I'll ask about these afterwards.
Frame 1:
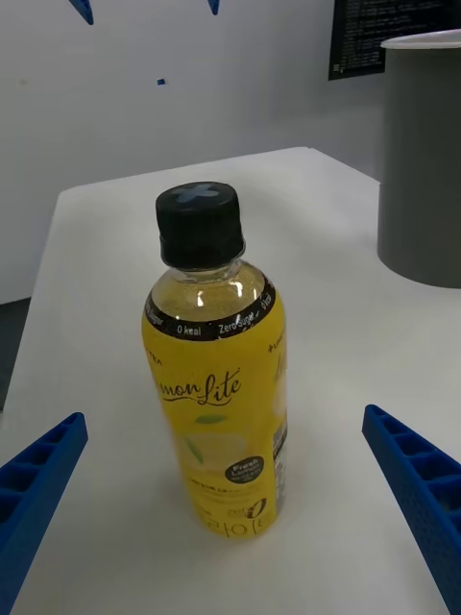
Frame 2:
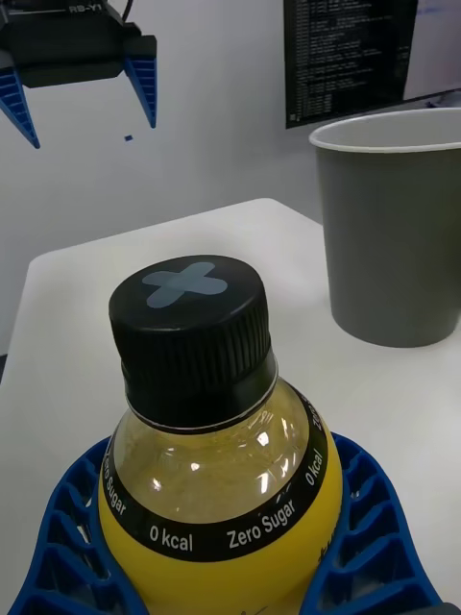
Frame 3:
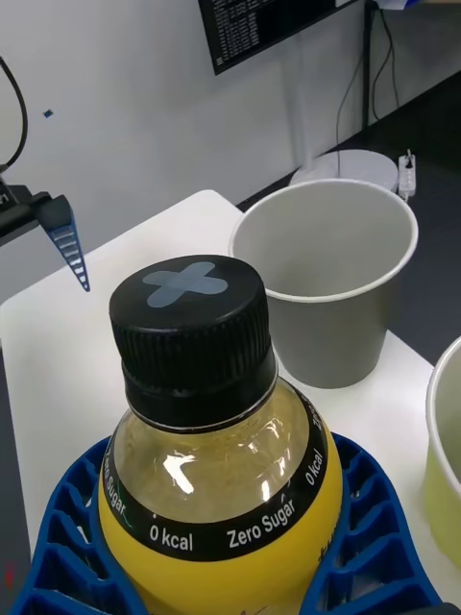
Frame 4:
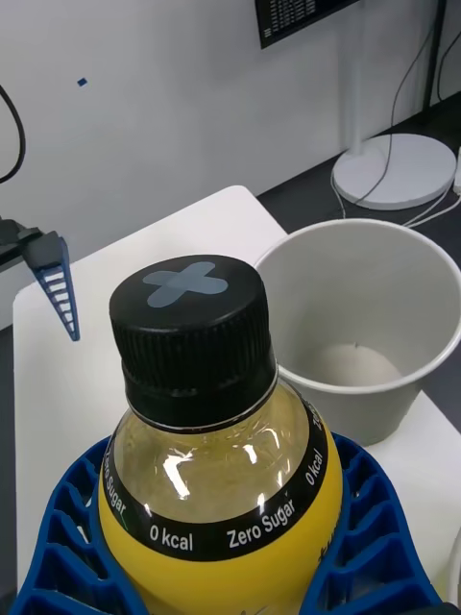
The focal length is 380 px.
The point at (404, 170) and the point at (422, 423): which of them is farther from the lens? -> the point at (404, 170)
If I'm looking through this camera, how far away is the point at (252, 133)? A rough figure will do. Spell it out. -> one hundred seventy-seven centimetres
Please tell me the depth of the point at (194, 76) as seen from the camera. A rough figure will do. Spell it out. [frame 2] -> one hundred fifty-five centimetres
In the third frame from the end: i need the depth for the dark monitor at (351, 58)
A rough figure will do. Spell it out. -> one hundred forty-three centimetres
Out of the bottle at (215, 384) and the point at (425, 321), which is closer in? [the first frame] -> the bottle at (215, 384)
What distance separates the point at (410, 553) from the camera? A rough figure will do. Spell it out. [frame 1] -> twenty-two centimetres
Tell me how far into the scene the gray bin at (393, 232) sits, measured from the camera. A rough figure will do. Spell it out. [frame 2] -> thirty-six centimetres
